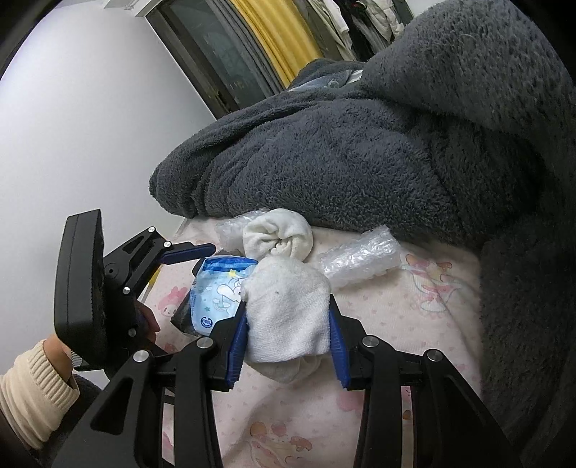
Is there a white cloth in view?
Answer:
Yes
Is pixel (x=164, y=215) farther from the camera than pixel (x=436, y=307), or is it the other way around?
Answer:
pixel (x=164, y=215)
